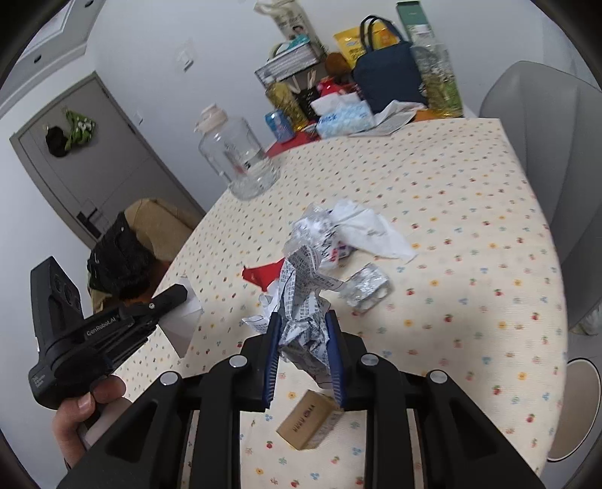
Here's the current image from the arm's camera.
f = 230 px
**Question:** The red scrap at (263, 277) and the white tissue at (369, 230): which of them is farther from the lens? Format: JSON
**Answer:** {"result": "red scrap"}

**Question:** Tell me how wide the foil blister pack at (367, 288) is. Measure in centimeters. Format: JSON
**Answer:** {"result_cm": 4.3}

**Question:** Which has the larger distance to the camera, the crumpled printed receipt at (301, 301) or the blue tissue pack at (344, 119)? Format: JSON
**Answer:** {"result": "blue tissue pack"}

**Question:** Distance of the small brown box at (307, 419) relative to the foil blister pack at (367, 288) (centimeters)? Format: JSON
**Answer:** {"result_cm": 12.2}

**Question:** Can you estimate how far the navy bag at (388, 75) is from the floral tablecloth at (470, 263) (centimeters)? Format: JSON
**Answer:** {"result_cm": 51.8}

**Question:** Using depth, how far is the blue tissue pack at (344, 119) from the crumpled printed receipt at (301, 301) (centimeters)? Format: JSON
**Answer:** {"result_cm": 50.5}

